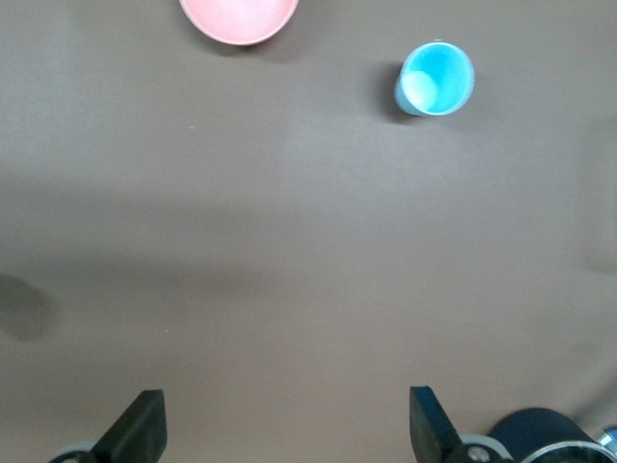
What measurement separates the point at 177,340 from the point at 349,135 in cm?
36.1

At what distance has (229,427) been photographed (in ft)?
1.94

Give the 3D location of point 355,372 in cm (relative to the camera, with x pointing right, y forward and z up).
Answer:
(6.7, 58.1, -20.0)

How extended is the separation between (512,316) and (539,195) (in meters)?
0.17

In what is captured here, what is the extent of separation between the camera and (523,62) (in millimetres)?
524

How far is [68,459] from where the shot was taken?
10.4cm

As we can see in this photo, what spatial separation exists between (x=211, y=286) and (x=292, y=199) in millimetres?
160

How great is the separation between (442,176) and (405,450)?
0.40 meters

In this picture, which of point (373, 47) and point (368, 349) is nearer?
point (373, 47)

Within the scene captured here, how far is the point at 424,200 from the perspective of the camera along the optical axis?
549mm

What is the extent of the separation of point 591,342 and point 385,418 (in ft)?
1.03

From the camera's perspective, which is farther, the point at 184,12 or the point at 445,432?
the point at 184,12

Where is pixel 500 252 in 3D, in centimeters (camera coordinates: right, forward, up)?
(26.2, 55.9, -2.9)

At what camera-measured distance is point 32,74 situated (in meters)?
0.52

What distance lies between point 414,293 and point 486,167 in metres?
0.19

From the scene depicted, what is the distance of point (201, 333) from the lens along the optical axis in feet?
1.87

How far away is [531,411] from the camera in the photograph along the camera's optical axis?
0.59 m

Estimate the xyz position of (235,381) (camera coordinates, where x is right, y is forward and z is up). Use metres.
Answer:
(-0.103, 0.581, -0.211)

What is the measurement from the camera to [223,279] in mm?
561

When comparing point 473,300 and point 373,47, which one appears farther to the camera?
point 473,300

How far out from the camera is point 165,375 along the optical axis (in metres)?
0.58
